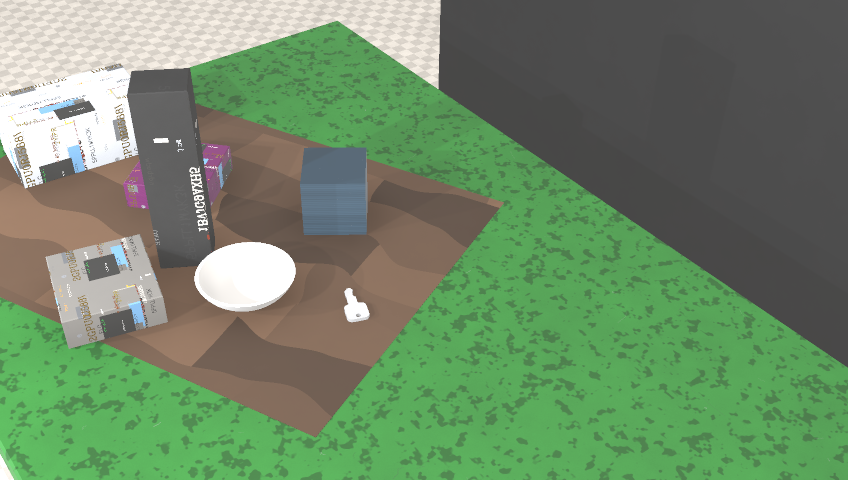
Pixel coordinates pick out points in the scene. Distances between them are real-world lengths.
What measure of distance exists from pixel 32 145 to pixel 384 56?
40.4 cm

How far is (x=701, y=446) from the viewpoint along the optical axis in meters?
0.718

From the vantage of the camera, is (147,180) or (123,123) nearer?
(147,180)

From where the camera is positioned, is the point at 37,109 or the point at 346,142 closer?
the point at 37,109

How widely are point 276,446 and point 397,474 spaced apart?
0.088 meters

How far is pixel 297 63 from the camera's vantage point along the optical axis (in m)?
1.138

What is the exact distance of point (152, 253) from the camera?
34.45 inches

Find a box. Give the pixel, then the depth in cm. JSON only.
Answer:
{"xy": [106, 290], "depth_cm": 79.5}

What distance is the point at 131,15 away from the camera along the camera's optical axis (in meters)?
3.020

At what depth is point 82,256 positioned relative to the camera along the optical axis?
0.826 meters

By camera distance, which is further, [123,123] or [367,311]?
[123,123]

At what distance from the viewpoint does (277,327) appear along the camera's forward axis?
806 mm

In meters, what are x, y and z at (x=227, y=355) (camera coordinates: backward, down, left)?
(-0.781, 0.088, 0.150)

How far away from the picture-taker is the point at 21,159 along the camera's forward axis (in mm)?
927

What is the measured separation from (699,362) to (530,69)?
54.0 cm

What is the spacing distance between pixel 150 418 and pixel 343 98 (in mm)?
460

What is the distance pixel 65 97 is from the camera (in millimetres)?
959

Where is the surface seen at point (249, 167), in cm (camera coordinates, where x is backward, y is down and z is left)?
(-97.8, -6.9, 16.7)
